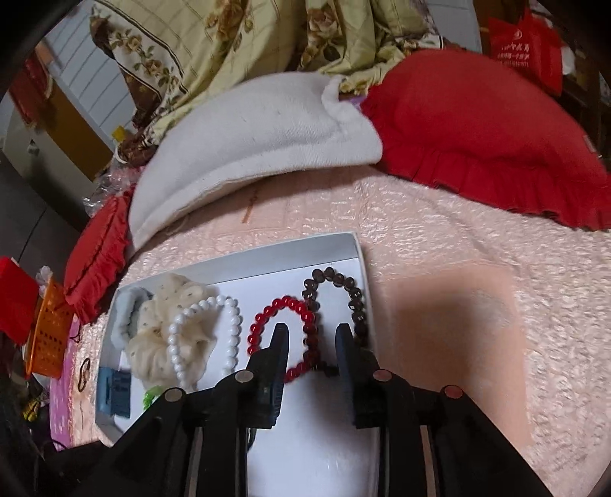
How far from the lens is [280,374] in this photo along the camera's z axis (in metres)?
0.088

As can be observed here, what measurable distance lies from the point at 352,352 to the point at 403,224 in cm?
12.9

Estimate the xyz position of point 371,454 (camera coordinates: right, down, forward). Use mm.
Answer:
(41, 118, 114)

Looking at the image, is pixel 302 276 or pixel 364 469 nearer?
pixel 364 469

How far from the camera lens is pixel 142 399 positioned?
193mm

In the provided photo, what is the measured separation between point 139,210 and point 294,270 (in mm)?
269

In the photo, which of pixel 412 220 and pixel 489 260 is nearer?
pixel 489 260

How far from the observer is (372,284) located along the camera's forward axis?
17.1cm

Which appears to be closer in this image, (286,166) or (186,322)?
(186,322)

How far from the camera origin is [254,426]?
0.067 m

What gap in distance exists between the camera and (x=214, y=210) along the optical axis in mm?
307

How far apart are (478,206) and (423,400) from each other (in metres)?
0.187

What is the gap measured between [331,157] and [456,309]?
162mm

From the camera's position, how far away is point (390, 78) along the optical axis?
0.788 feet

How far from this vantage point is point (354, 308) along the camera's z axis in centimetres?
16.5

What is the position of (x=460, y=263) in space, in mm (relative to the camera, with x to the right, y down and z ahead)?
(115, -6, 150)

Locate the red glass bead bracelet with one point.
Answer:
(309, 317)

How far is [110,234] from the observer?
0.296 m
